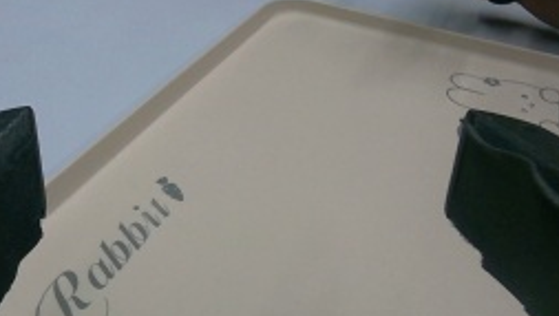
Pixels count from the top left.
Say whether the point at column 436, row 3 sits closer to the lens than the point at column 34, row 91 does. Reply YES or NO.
NO
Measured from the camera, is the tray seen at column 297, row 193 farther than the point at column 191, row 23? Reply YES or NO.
NO
